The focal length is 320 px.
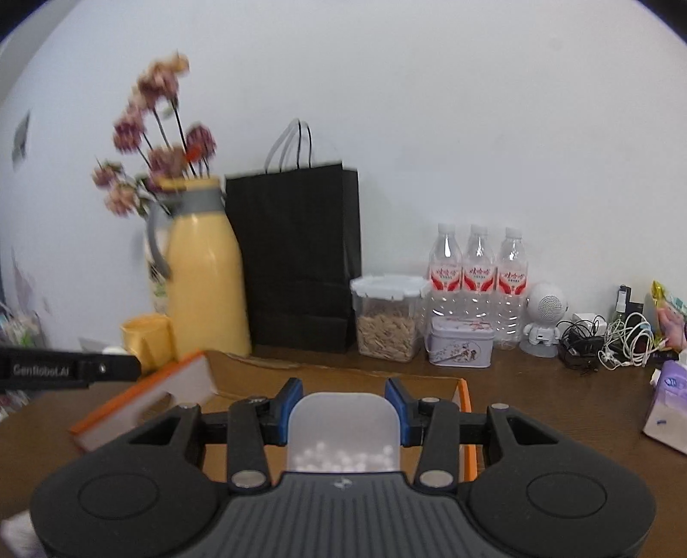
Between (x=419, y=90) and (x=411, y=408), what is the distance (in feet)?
2.047

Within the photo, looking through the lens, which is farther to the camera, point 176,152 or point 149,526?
point 176,152

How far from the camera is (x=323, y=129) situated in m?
0.577

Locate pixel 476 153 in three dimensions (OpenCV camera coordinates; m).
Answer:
(0.249, -0.295, 0.513)

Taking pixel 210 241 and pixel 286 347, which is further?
pixel 286 347

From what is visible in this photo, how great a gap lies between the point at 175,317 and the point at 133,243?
530mm

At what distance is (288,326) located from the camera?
23.01 inches

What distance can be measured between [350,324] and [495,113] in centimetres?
49.7

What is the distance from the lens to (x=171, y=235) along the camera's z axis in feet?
1.477

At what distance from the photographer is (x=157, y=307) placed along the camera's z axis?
0.581 meters

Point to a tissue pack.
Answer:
[670,404]

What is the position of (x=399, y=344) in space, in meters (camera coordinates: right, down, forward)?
(0.089, 0.055, 0.511)

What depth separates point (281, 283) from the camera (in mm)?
572

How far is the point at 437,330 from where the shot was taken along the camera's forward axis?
49.5cm

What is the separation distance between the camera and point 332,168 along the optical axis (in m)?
0.480

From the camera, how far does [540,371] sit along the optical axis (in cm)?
45.8

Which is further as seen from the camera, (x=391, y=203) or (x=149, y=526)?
(x=391, y=203)

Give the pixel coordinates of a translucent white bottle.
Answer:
[344,429]

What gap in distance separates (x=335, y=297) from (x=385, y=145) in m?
0.311

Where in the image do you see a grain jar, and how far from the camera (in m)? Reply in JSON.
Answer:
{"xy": [387, 316], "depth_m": 0.508}

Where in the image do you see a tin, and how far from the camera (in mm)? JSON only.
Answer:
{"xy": [462, 344], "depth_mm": 484}
